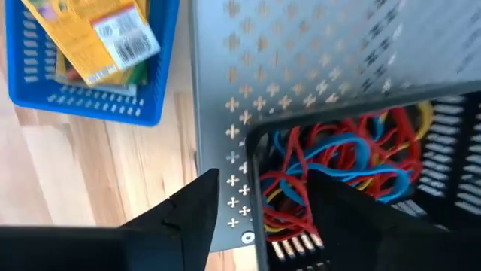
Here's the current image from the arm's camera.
For alignment with the blue bin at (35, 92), is a rightward move of the end effector required? Yes or no? Answer: No.
After going 30 cm forward, am I still short of the yellow printed packet at (99, 31)? Yes or no? Answer: No.
For the gripper to line up with the blue bin, what vertical move in the end effector's frame is needed? Answer: Up 1.9 cm.
To aim the TCP right at the yellow printed packet at (99, 31), is that up or down in the image? Answer: Up.
The yellow printed packet at (99, 31): left or right of the hand? Answer: Left.
